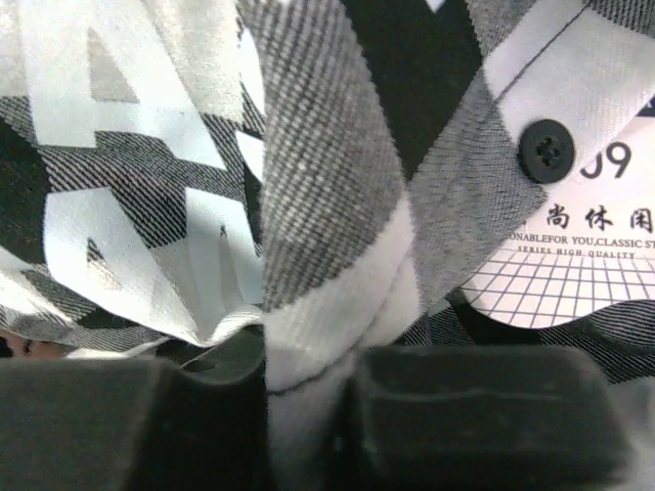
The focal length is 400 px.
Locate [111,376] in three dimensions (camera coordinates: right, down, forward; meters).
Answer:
(-0.018, 0.011, 0.033)

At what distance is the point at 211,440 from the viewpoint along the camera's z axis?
0.138ft

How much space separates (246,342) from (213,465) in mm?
46

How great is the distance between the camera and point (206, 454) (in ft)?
0.134

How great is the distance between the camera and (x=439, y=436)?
0.030 m

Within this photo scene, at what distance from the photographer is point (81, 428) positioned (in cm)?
3.0

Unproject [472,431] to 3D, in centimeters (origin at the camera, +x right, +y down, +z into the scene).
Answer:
(1.0, 1.4, 3.0)

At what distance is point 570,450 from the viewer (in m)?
0.029

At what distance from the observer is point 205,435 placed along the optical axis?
0.132ft

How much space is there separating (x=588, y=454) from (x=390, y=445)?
0.048ft

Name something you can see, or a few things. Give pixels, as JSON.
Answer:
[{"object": "checked fabric", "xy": [328, 153]}, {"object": "printed card tag", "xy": [573, 256]}, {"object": "black button", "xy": [546, 150]}]

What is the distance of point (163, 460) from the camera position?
31 mm

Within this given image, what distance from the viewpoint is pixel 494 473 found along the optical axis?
2.9 centimetres

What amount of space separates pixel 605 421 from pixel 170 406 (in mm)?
34
